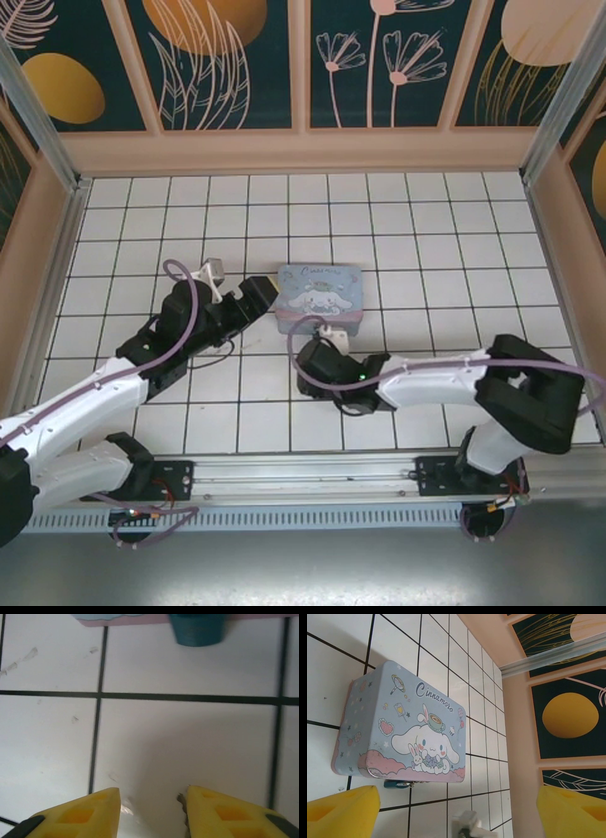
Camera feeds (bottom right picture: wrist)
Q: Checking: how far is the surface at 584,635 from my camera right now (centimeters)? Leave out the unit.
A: 66.6
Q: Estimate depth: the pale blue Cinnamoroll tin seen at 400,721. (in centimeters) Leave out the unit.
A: 20.5
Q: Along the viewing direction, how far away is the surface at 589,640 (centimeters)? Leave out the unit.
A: 67.7
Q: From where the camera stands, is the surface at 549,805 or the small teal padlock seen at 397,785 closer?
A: surface at 549,805
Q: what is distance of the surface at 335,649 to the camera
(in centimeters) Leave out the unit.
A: 22.9
